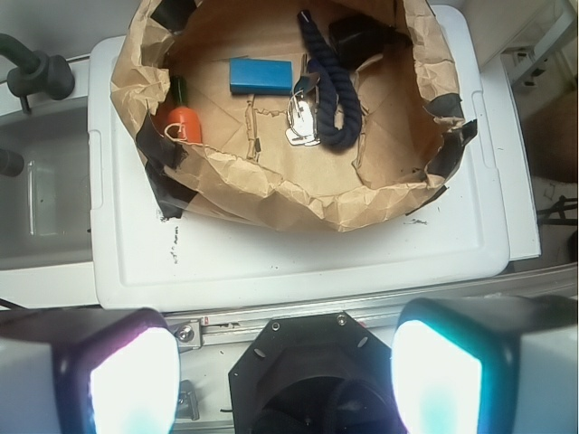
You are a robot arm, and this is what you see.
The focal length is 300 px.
depth at the blue block at (261,74): 29.4 cm
viewer distance to the spot at (17,221): 31.6 cm
line length the spot at (226,81) to the spot at (258,184): 17.8 cm
the spot at (226,81) or the spot at (258,184) nearer camera: the spot at (258,184)
